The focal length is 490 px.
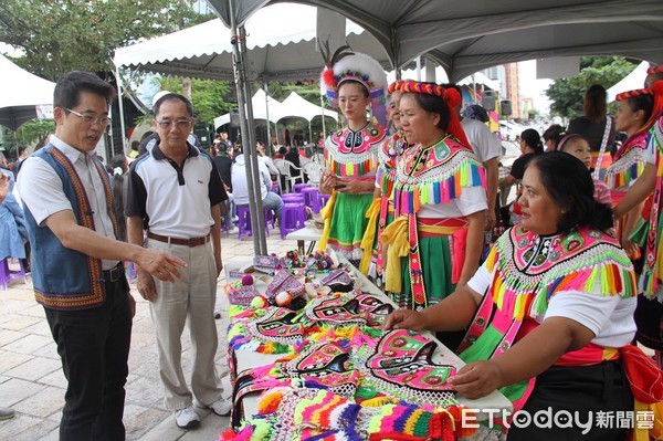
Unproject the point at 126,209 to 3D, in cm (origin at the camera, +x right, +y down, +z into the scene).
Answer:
(-110, -6, 266)

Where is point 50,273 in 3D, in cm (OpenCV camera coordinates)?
(-117, 22, 205)

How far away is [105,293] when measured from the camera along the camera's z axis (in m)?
2.16

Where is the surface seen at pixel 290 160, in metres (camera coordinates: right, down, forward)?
(-0.99, -1.43, 11.85)

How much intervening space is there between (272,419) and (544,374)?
90 cm

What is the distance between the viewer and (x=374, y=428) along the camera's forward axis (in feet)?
3.93

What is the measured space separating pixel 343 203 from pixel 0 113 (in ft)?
29.1

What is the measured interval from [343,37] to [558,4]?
2.24 metres

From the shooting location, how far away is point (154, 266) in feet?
6.44

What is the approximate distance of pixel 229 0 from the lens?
3004mm

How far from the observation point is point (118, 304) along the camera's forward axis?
231 centimetres

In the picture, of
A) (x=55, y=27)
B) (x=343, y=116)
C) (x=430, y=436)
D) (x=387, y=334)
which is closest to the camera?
(x=430, y=436)

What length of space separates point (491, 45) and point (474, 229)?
20.1ft

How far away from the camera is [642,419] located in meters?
1.60

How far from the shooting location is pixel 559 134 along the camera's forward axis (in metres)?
5.50

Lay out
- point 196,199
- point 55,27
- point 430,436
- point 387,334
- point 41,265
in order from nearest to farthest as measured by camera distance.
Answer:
point 430,436
point 387,334
point 41,265
point 196,199
point 55,27

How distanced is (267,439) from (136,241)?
1.81 metres

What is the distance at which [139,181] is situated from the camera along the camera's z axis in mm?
2650

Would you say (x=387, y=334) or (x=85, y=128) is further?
(x=85, y=128)

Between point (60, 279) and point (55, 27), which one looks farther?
point (55, 27)

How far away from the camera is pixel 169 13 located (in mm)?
16406

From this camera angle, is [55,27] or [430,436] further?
[55,27]

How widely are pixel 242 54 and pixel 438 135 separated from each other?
56.0 inches
